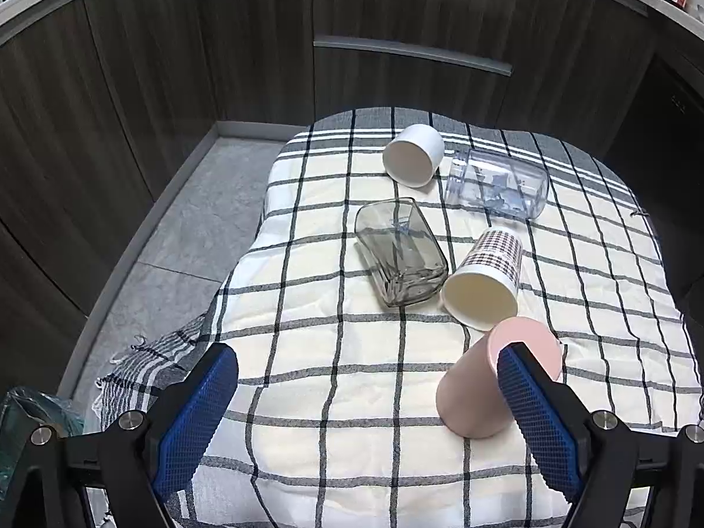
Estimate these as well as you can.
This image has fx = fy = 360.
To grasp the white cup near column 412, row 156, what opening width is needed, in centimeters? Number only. 8
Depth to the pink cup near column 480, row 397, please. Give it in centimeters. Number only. 22
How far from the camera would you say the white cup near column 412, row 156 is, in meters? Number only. 0.42
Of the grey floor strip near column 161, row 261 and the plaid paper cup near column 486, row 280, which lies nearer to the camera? plaid paper cup
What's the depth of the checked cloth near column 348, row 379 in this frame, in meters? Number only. 0.30
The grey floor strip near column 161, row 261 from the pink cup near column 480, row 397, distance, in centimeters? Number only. 99
